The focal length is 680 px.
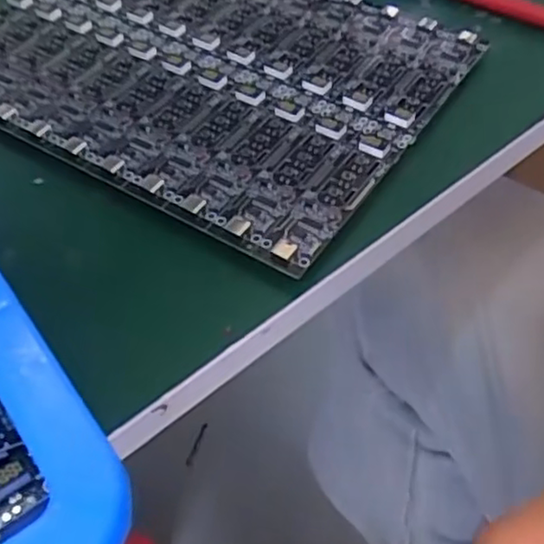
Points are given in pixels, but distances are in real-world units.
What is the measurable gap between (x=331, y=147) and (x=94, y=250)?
0.384 feet

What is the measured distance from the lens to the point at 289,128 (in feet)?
1.070

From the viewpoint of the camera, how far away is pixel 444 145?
324 millimetres

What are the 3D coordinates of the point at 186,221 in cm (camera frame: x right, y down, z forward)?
(-3.6, -2.1, 29.3)

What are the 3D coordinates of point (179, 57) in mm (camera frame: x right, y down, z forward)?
(-49, -114, 365)

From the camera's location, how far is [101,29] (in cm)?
38.3

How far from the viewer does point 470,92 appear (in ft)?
1.125

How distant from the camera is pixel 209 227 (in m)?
0.291

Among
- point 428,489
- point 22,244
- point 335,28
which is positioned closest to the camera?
point 22,244

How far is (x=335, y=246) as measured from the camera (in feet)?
0.939

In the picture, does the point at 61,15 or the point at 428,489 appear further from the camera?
the point at 428,489

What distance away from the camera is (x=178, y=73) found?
0.356 metres

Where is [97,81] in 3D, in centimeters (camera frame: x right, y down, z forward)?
(-8.9, -9.7, 35.2)

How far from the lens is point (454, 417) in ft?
1.370

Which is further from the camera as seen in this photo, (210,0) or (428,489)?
(428,489)

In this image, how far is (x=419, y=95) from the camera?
33.9 centimetres

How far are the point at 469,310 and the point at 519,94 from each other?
127 millimetres

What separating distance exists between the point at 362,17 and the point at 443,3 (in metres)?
0.059

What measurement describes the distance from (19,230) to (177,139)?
0.270ft

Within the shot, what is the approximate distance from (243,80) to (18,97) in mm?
113

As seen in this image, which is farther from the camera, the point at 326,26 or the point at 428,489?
the point at 428,489

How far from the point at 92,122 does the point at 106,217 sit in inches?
2.36

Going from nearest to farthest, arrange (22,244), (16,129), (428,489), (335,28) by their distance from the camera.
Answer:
(22,244) → (16,129) → (335,28) → (428,489)
